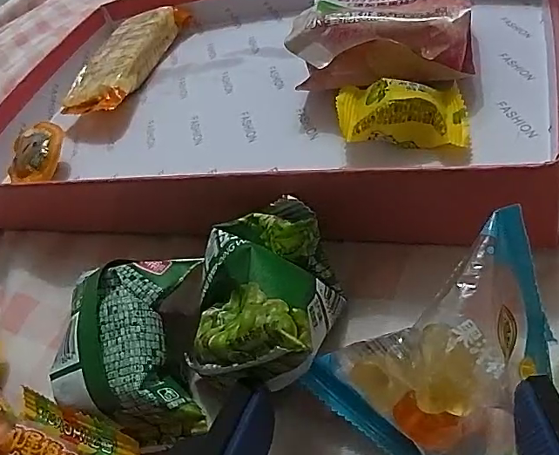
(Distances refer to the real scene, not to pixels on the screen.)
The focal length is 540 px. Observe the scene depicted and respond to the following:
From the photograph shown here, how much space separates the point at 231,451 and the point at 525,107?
0.506 feet

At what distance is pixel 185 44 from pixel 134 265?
0.196 m

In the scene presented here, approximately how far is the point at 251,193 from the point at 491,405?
0.286 feet

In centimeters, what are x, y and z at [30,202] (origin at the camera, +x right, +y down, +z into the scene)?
(-10.4, -1.1, 20.6)

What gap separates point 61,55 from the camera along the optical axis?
0.313 meters

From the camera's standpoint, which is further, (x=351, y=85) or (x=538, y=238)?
(x=351, y=85)

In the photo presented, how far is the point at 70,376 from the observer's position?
136 mm

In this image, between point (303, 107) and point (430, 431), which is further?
point (303, 107)

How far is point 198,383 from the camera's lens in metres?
0.138

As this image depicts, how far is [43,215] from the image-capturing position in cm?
21.2

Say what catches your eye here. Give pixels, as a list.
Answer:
- blue-edged clear packet (448, 371)

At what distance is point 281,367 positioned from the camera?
0.118 m

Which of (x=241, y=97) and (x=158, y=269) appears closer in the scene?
(x=158, y=269)

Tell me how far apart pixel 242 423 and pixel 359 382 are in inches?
1.13

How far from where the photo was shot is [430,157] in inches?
6.83

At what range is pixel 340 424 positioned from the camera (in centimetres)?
12.7

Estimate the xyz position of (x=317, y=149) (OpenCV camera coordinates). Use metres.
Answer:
(0.014, -0.029, 0.197)

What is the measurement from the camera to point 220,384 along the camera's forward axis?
13.1 cm
